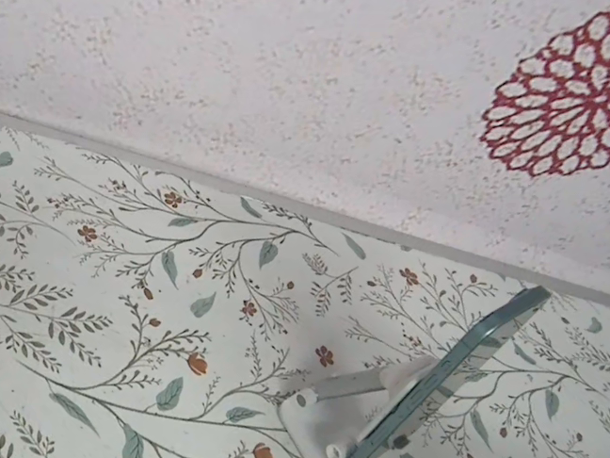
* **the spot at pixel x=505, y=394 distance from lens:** 63.0 centimeters
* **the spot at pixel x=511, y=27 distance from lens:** 57.1 centimeters
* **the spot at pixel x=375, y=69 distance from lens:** 57.4 centimeters
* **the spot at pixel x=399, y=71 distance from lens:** 58.1 centimeters
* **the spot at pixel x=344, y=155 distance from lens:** 63.9 centimeters
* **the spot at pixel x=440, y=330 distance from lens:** 63.4 centimeters
